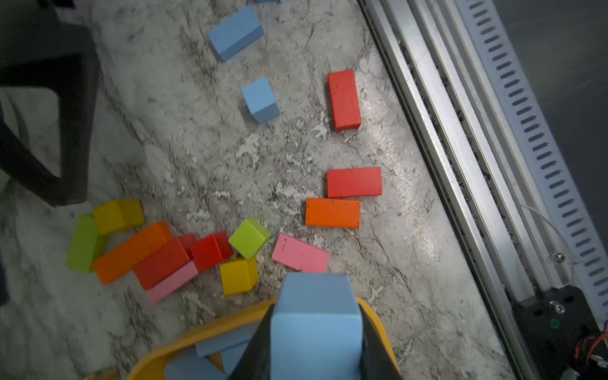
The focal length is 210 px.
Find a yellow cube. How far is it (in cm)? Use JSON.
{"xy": [237, 271], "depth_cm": 22.0}
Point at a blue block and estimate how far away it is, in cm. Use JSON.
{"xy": [239, 30], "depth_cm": 24.3}
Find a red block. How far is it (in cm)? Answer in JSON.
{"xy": [172, 256], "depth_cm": 22.1}
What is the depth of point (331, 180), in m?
0.23
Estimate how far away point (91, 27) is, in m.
0.26
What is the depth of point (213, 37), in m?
0.24
